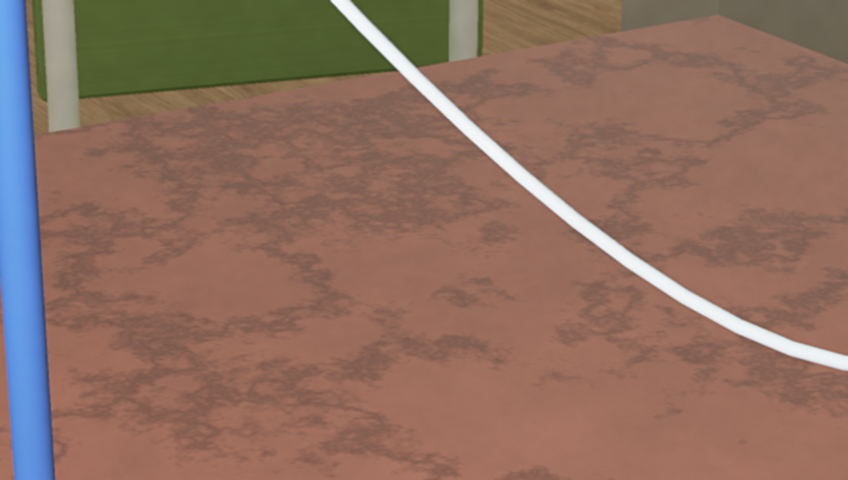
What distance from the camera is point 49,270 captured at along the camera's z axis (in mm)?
1058

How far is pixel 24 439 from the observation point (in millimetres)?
664

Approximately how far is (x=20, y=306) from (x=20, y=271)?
11 millimetres

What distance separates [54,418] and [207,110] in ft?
1.331

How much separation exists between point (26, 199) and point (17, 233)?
11 mm

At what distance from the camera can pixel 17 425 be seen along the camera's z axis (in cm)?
66.3

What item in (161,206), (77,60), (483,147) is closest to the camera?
(483,147)

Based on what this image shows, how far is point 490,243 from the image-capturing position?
1.095 metres

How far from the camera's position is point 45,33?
76.31 inches

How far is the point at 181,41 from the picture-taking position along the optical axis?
6.509 ft

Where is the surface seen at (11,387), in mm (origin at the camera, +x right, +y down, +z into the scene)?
(-125, 45, 660)

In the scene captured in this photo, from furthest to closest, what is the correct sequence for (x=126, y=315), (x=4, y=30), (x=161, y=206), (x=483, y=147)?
(x=161, y=206)
(x=126, y=315)
(x=4, y=30)
(x=483, y=147)

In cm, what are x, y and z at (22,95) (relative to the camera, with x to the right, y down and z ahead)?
(-11.5, -4.1, 62.5)

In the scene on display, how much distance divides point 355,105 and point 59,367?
0.385m

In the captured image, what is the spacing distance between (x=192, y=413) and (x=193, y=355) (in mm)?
58

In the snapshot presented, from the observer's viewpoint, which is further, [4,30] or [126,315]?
[126,315]

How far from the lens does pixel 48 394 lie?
26.14 inches

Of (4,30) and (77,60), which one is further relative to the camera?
(77,60)

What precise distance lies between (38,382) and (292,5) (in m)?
1.370

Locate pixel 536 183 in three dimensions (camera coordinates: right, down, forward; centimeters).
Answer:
(2.9, -1.4, 55.7)

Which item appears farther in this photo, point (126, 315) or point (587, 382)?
point (126, 315)

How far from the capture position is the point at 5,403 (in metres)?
0.922

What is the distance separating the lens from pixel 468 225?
1.117m
